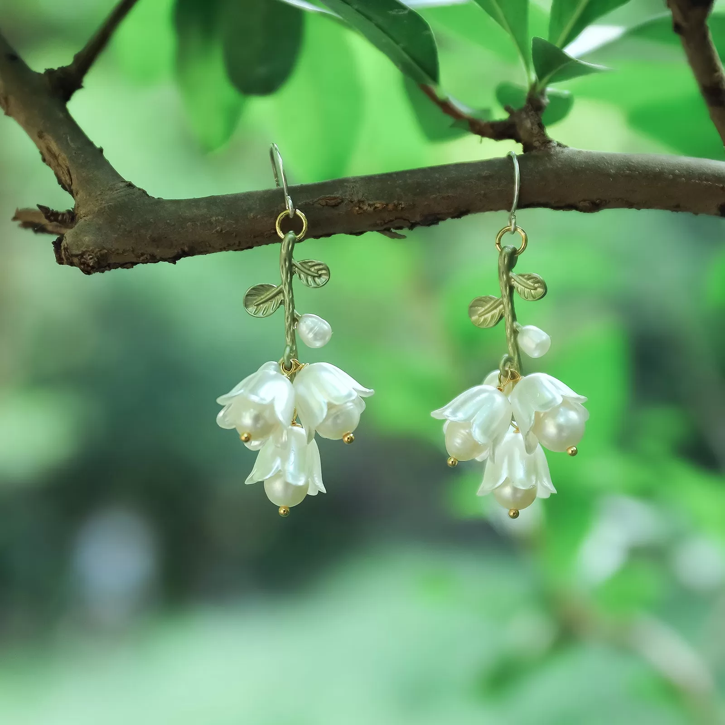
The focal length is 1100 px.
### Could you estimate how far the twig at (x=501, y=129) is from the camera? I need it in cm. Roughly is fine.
It's about 18cm away.

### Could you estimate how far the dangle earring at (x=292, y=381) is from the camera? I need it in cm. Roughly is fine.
It's about 17cm away.

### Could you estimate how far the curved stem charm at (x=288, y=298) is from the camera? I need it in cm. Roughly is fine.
It's about 17cm away.

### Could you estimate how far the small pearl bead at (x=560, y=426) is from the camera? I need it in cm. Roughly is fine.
It's about 17cm away.

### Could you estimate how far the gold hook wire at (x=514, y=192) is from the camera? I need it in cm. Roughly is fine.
It's about 17cm away.

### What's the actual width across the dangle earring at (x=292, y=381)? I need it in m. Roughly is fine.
roughly 0.02m

